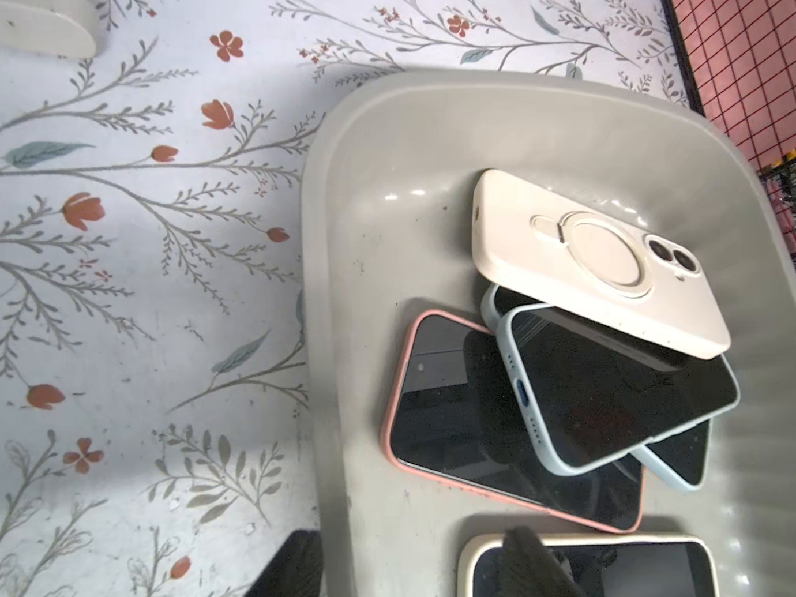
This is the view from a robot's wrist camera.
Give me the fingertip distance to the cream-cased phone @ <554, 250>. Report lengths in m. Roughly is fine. about 0.15 m
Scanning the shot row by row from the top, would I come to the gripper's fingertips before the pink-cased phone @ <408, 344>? no
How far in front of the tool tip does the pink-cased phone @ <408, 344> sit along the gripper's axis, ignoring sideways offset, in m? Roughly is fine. about 0.10 m
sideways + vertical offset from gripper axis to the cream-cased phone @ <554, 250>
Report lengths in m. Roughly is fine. right 0.08 m and up 0.03 m
